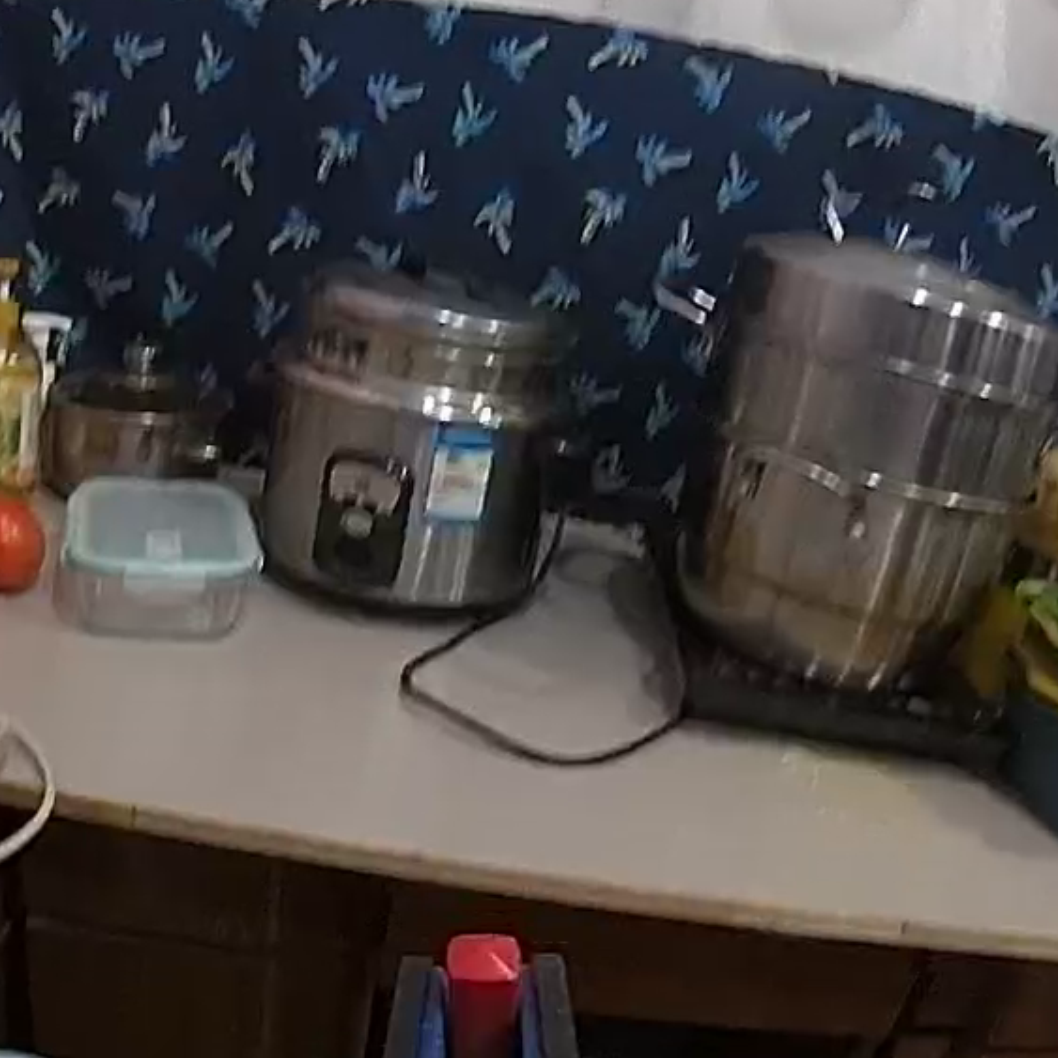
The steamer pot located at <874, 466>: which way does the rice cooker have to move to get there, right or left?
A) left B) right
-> B)
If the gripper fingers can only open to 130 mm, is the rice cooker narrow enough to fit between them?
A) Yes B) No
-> B)
